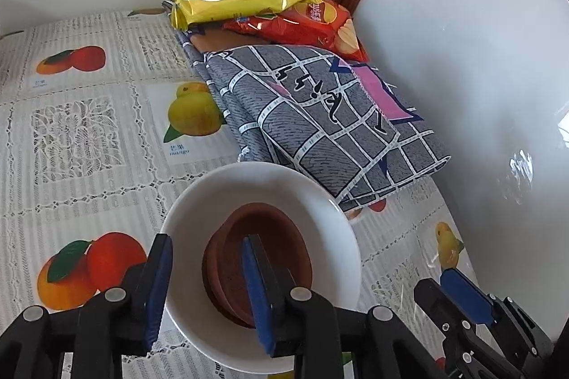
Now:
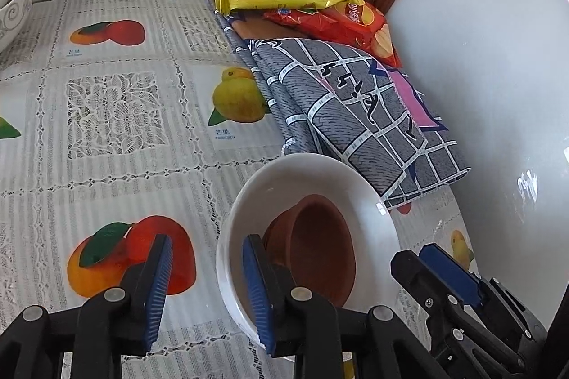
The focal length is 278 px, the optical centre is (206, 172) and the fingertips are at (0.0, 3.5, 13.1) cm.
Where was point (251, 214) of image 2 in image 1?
[194, 227]
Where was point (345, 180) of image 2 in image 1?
[292, 184]
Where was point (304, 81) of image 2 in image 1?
[253, 89]
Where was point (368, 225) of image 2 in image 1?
[324, 228]
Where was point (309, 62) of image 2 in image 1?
[262, 68]
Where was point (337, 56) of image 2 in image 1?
[294, 58]
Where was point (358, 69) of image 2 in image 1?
[318, 69]
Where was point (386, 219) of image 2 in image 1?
[342, 220]
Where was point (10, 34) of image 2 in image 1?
out of view
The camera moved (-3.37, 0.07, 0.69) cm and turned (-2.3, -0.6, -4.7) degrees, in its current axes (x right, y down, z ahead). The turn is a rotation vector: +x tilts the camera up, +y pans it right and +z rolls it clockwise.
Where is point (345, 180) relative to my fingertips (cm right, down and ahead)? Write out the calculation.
Match in image 1: (292, 184)
Lens distortion: too large to triangulate
Depth by eye ≈ 16.5 cm
Right of the camera ≈ 9.1 cm
Down from the camera ≈ 0.5 cm
From the fingertips = (right, down, depth) − fingertips = (9.1, 0.5, 16.5) − (0.0, 3.5, 13.1) = (9.1, -3.0, 3.4) cm
If I closed now, would that point be between the fingertips? no
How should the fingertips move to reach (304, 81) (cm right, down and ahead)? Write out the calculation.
Match in image 1: (253, 89)
Lens distortion: too large to triangulate
Depth by eye ≈ 20.8 cm
Right of the camera ≈ 8.0 cm
Down from the camera ≈ -7.5 cm
From the fingertips = (right, down, depth) − fingertips = (8.0, -7.5, 20.8) − (0.0, 3.5, 13.1) = (8.0, -11.0, 7.7) cm
If I closed now, would that point be between the fingertips? no
